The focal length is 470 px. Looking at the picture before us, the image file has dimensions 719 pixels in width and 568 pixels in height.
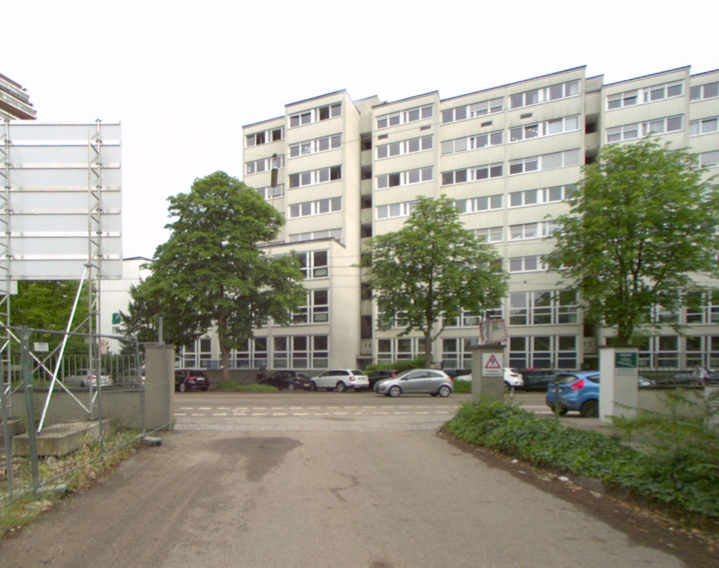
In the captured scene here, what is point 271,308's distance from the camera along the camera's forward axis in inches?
1129

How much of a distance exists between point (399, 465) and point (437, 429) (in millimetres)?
4745

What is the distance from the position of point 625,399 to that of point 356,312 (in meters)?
33.7

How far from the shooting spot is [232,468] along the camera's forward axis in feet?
22.4

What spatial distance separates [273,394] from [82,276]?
726 inches

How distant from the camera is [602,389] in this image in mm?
11777

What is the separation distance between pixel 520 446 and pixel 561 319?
39402 millimetres

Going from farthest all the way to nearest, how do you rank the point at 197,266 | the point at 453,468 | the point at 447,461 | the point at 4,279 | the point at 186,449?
1. the point at 197,266
2. the point at 4,279
3. the point at 186,449
4. the point at 447,461
5. the point at 453,468

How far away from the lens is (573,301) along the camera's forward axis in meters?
42.0

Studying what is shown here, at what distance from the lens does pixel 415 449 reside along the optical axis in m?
8.71

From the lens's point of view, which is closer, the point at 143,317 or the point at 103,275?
the point at 103,275

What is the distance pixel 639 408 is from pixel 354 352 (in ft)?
107

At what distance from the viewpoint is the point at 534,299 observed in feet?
140

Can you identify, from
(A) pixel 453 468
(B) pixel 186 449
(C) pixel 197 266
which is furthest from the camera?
(C) pixel 197 266

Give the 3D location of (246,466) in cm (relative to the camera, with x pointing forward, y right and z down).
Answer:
(700, -183, 291)

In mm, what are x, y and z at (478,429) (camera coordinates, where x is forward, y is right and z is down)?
(8787, 2131, 2688)

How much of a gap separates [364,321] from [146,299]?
24638 mm

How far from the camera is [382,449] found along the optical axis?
873 cm

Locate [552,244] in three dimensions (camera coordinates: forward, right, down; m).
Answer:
(43.03, 15.25, -2.79)

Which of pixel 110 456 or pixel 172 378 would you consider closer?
pixel 110 456

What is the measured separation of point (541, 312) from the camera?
153 feet

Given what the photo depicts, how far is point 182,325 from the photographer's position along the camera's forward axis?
31.4 meters

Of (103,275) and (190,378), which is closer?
(103,275)
